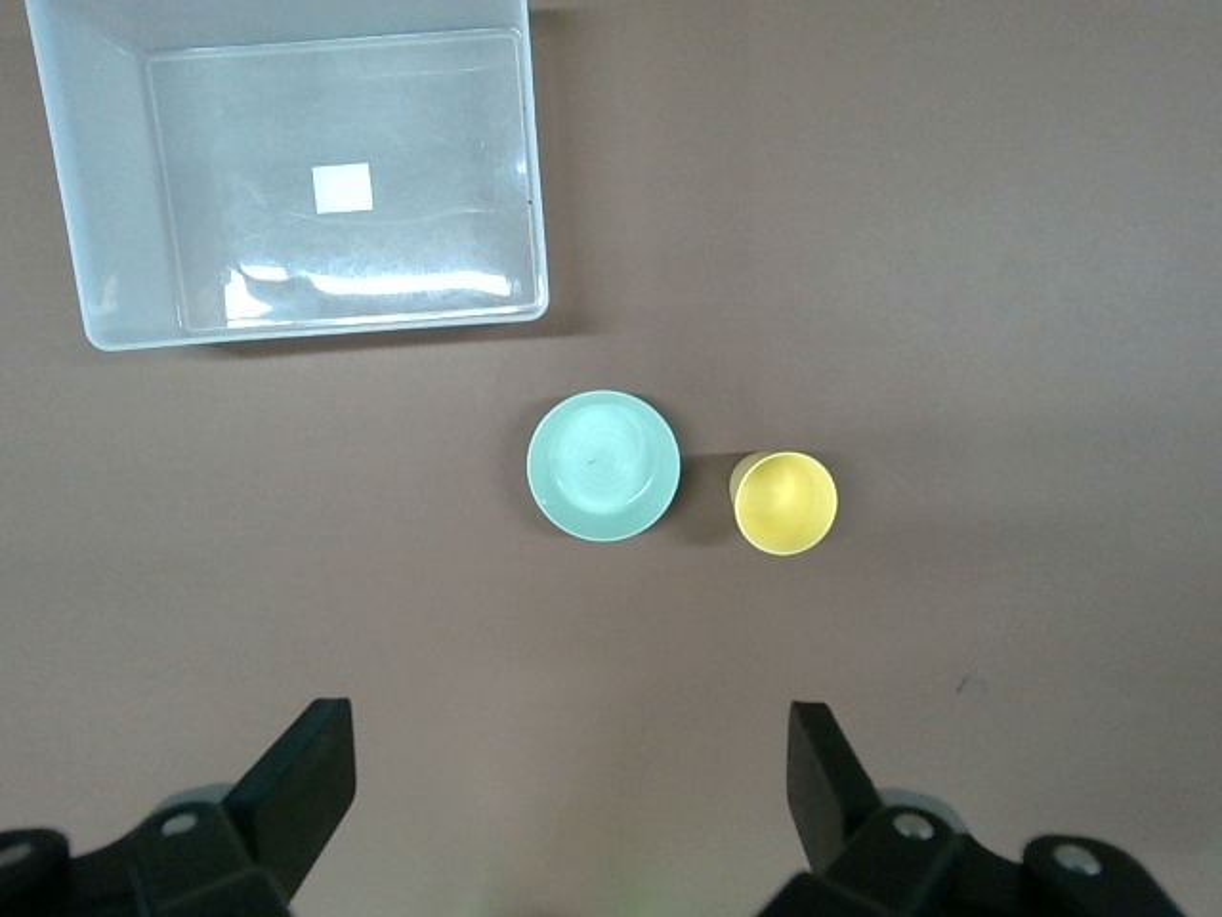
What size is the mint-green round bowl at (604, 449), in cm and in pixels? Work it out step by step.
Actual size ≈ 12.3 cm
Edge pixels: (603, 390), (603, 541)
Apparent size = 541 − 390 = 151 px
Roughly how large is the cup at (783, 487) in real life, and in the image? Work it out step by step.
Actual size ≈ 8.1 cm
Edge pixels: (783, 451), (783, 554)
Apparent size = 554 − 451 = 103 px
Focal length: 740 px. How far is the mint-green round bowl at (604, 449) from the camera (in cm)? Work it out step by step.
Depth = focal length × actual size ÷ apparent size = 740 × 12.3 ÷ 151 = 60.3 cm
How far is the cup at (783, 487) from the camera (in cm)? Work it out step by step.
Depth = focal length × actual size ÷ apparent size = 740 × 8.1 ÷ 103 = 58.2 cm
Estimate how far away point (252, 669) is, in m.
0.643
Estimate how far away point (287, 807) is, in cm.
12.2
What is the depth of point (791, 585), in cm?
64.1
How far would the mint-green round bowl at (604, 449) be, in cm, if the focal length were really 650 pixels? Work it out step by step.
Depth = focal length × actual size ÷ apparent size = 650 × 12.3 ÷ 151 = 52.9 cm
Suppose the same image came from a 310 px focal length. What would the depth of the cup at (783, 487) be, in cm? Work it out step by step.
Depth = focal length × actual size ÷ apparent size = 310 × 8.1 ÷ 103 = 24.4 cm
